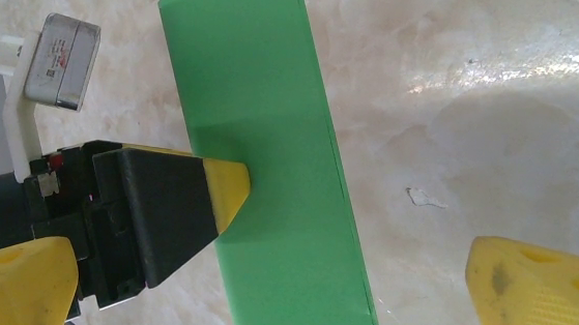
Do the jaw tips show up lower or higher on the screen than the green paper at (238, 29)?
lower
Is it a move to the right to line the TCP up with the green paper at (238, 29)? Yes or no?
no
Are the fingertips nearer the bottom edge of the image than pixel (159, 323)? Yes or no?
no
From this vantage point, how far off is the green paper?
0.224 m
